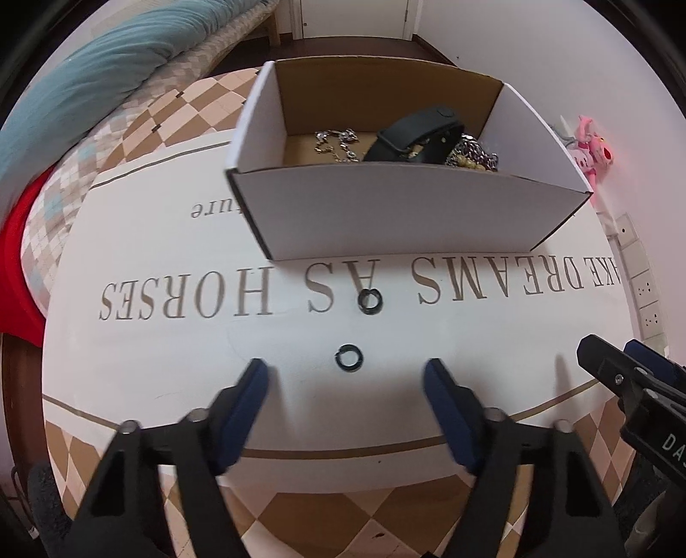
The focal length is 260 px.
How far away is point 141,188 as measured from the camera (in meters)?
0.17

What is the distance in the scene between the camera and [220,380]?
4.79 inches

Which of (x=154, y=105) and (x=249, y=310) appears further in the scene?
(x=154, y=105)

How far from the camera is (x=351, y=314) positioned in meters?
0.14

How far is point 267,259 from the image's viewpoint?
146 mm

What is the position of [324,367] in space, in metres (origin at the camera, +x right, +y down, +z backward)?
(-0.010, 0.037, -0.126)

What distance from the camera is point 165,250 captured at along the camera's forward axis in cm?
14.8

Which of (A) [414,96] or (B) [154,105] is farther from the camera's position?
(B) [154,105]

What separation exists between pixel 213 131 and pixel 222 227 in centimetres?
12.3

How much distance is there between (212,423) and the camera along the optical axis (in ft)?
0.22

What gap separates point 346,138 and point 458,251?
0.12 meters

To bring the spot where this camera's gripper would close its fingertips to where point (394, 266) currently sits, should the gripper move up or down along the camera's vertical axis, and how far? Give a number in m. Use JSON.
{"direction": "up", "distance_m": 0.049}

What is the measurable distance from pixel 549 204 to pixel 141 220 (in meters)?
0.27

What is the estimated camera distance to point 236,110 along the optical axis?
203mm

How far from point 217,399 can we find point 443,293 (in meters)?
0.12

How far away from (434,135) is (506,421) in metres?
0.14

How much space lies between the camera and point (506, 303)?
140mm

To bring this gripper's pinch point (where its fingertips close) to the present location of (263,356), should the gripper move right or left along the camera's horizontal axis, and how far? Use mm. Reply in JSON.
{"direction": "left", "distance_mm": 41}

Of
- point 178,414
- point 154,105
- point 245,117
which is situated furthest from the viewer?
point 154,105

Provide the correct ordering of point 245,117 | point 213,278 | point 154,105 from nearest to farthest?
1. point 245,117
2. point 213,278
3. point 154,105

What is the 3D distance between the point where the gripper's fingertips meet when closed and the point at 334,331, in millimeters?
16

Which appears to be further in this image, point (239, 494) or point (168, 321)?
point (168, 321)

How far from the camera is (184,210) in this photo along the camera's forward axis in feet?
0.52

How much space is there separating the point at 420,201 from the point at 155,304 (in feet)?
0.53

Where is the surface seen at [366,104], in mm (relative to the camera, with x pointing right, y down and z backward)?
(16, -139, -159)

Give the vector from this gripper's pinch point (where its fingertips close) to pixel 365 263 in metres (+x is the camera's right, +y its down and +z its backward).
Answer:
(0.011, -0.050, -0.015)

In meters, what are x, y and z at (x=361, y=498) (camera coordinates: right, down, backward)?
(0.008, 0.104, -0.103)
